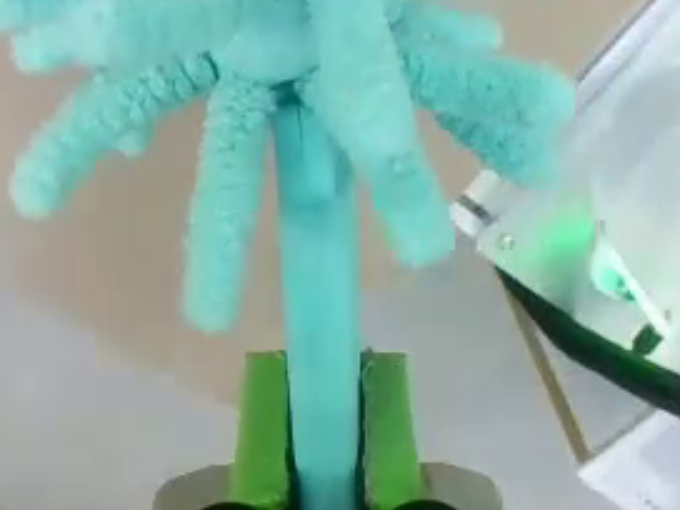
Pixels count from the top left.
The photo places the spot at pixel column 366, row 451 at a depth of 12.5 centimeters.
From the look of it, the spot at pixel column 176, row 271 is 35.2 centimeters from the camera.
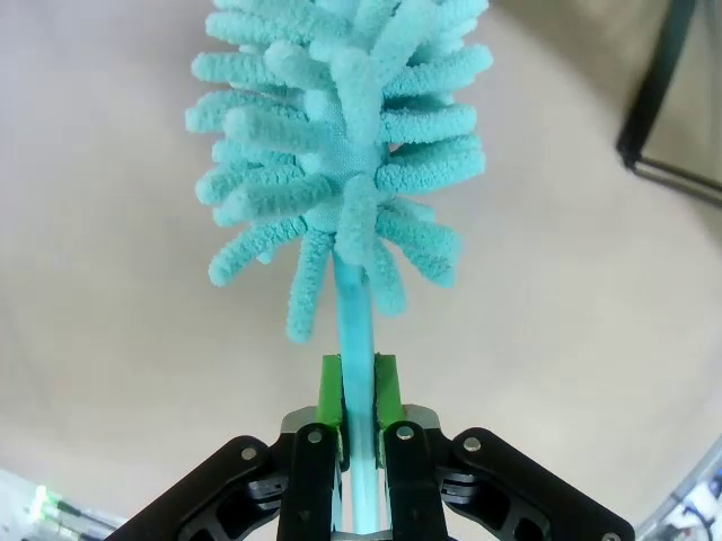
The photo places the spot at pixel column 519, row 309 at a depth of 23.3 centimeters.
From the look of it, the spot at pixel column 524, row 310 is 23.4 centimeters from the camera.
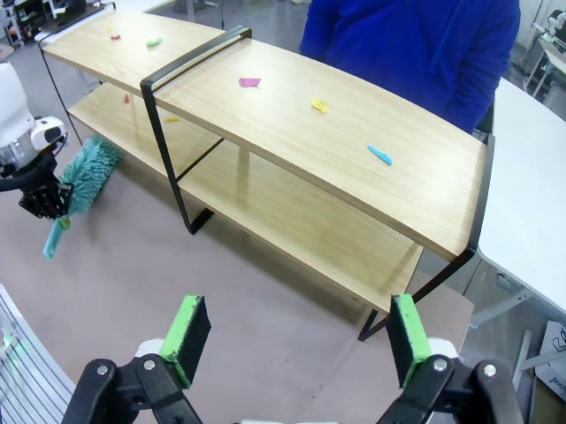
The photo places the spot at pixel column 238, row 28 at a depth of 44.1 centimeters.
From the look of it, the spot at pixel column 37, row 89 is 214.8 centimeters from the camera.
